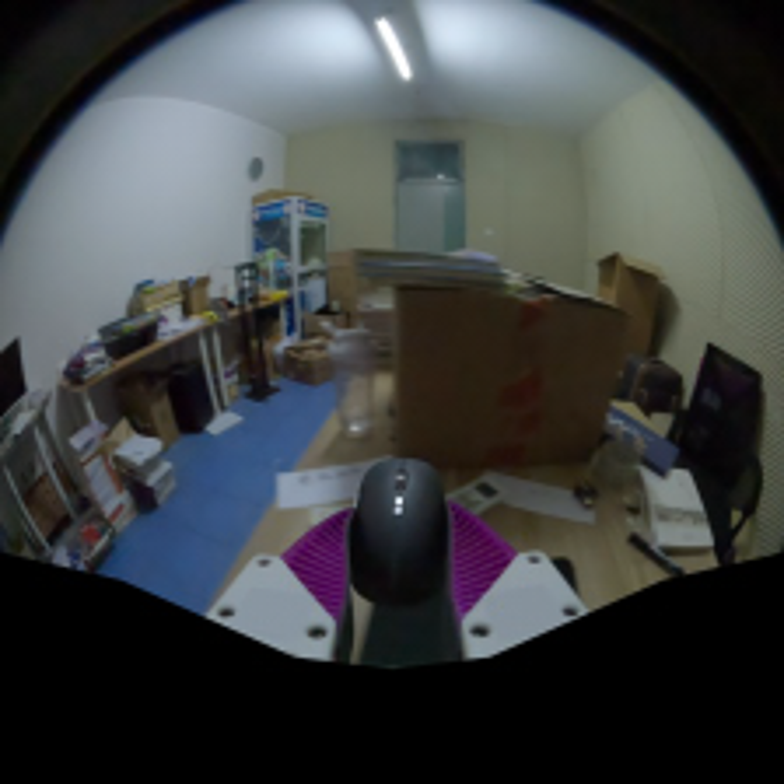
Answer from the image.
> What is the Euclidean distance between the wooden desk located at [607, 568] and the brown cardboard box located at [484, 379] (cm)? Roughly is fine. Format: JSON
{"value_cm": 35}
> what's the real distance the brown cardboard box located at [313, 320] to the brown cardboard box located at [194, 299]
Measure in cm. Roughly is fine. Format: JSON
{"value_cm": 137}
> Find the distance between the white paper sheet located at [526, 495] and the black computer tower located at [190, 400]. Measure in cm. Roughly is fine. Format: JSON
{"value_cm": 213}
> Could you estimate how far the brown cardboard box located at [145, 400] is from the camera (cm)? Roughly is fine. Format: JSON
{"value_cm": 153}
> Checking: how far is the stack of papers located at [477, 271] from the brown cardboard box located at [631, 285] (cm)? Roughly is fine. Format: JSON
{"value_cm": 181}
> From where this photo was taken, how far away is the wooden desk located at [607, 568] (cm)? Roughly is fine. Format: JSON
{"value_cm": 29}
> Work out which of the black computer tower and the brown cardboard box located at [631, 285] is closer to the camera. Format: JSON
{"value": "brown cardboard box"}
